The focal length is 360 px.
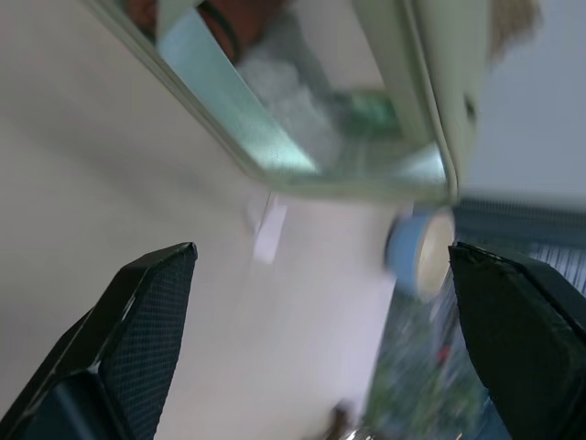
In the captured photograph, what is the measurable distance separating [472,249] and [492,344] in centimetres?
2.2

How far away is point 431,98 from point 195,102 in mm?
127

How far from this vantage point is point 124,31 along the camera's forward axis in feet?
0.557

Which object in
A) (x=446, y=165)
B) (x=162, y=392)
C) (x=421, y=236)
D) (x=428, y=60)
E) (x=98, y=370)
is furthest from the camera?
(x=421, y=236)

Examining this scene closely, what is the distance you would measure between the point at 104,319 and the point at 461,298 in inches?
3.30

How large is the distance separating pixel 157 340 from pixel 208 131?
0.548 ft

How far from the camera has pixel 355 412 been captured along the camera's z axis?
1.548ft

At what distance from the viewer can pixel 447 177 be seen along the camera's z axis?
0.603ft

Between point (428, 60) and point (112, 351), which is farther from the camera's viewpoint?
point (428, 60)

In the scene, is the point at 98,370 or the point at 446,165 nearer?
the point at 98,370

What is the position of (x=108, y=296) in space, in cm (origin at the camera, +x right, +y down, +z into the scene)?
(-3.4, 1.5, 6.8)

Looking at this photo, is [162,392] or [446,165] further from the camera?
[446,165]

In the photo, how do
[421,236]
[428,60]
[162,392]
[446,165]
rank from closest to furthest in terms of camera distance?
[162,392] < [428,60] < [446,165] < [421,236]

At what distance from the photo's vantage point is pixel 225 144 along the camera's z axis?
0.228m

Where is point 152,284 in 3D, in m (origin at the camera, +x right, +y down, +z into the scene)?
(-0.027, 0.013, 0.072)

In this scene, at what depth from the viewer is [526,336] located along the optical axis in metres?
0.067

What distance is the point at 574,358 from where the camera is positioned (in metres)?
0.057

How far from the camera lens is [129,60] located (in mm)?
173

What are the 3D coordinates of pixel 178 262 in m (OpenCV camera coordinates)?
(-0.027, 0.010, 0.088)

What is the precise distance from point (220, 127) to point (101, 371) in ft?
0.569

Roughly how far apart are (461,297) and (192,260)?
0.073 m

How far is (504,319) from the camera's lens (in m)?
0.074

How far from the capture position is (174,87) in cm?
19.7
